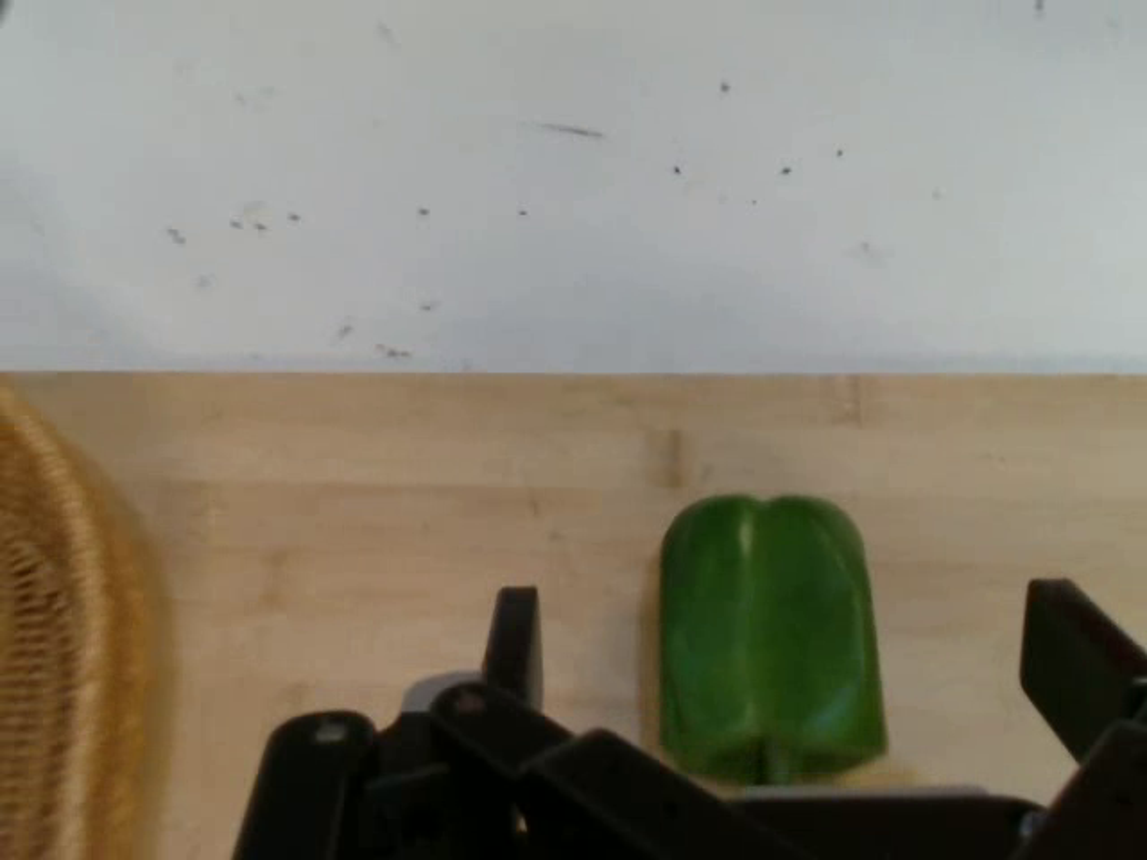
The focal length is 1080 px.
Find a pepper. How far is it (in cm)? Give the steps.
Location: (771, 667)
Opposite edges: (662, 639), (875, 639)
Apparent size = 875 − 662 = 213 px
Physical size ≈ 5.9 cm
Distance from the camera = focal length × physical size / apparent size = 1080 × 5.9 / 213 = 29.9 cm
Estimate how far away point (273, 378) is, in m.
0.416
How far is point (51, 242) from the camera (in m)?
0.467
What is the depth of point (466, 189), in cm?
44.8
